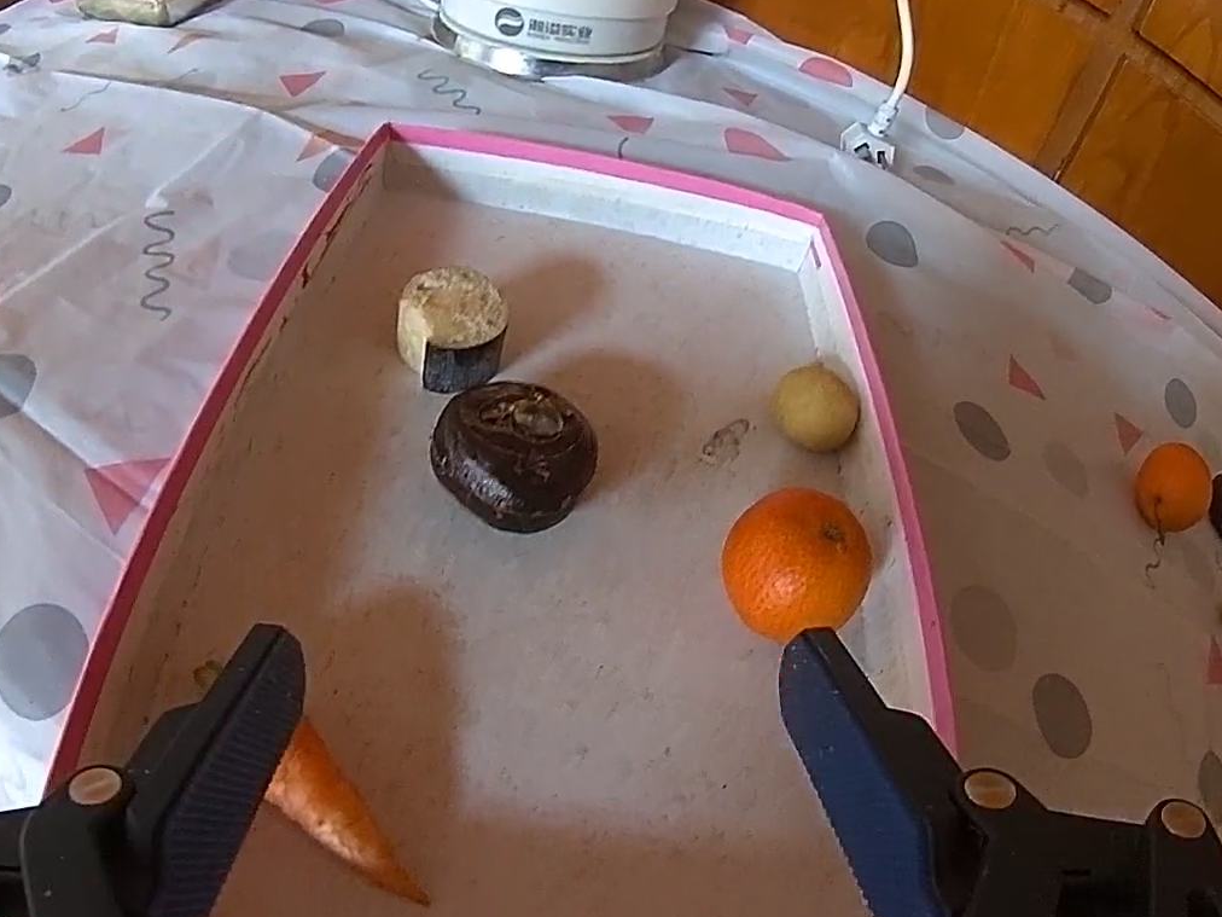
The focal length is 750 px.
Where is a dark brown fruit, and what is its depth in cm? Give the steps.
Location: (516, 448)
Endpoints: (446, 406), (579, 497)
Span in pixels = sqrt((579 - 446)^2 + (497 - 406)^2) = 161 px
True span: about 4.0 cm
Distance from the camera = focal length * true span / span in pixels = 750 * 4.0 / 161 = 18.6 cm
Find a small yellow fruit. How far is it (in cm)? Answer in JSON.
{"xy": [818, 411], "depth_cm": 21.9}
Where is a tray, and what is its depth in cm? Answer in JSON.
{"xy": [556, 721], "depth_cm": 16.2}
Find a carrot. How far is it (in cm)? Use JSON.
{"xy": [307, 787], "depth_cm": 12.8}
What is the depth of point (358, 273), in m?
0.249
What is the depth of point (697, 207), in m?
0.284
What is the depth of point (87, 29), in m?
0.393
